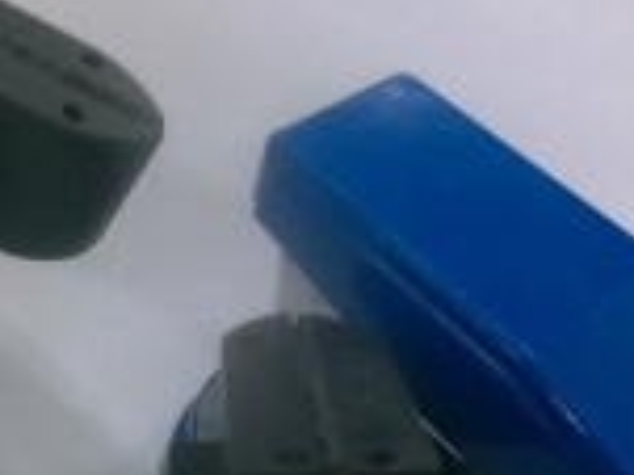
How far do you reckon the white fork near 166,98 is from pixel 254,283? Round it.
not in the image

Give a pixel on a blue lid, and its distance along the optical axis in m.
585,355, 0.09m

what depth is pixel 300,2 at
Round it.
0.24m

